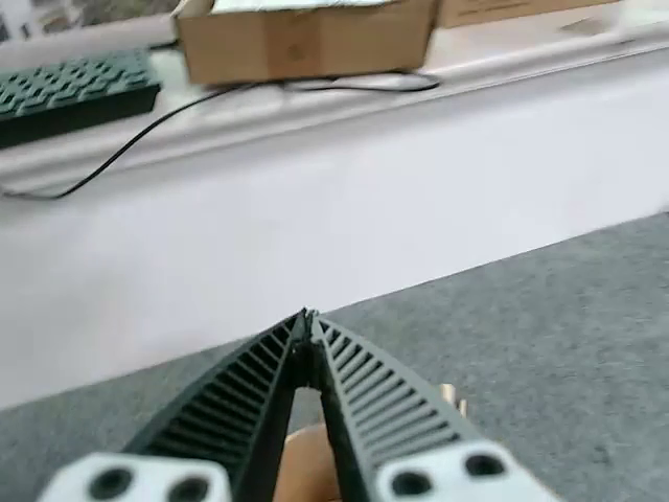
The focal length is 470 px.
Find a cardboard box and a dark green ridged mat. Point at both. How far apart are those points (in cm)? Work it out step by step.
Cardboard box: pixel (304, 43), depth ~ 33.4 cm
Dark green ridged mat: pixel (73, 88), depth ~ 34.3 cm
Difference in the image plane ~ 17.0 cm
Depth difference = 34.3 - 33.4 = 0.9 cm
Distance = sqrt(difference in the image plane**2 + depth difference**2) = sqrt(17.0**2 + 0.9**2) = 17.0 cm
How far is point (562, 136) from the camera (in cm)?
47.4
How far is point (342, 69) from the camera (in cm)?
34.8
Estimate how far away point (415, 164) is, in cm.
44.7
